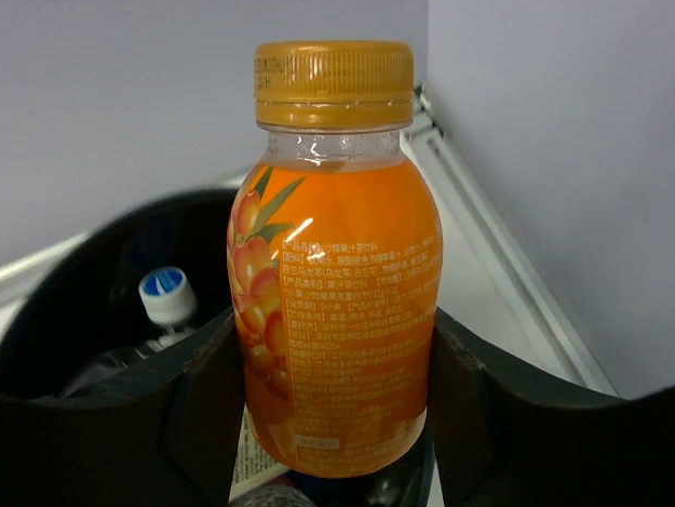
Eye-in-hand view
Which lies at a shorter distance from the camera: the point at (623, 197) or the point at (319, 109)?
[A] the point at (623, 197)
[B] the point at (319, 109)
B
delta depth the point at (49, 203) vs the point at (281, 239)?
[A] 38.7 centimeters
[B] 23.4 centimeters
A
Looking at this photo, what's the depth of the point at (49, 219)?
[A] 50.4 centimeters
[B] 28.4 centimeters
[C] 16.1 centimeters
A
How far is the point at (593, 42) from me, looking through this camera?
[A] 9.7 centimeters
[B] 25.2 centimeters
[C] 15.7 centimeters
B
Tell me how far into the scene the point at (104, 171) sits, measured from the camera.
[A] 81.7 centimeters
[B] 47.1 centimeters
B
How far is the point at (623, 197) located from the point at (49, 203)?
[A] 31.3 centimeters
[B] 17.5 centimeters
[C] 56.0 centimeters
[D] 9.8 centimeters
C
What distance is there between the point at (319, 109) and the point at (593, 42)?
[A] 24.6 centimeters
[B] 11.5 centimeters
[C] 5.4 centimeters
A
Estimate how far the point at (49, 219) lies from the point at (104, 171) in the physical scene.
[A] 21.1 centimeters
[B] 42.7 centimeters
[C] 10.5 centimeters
C
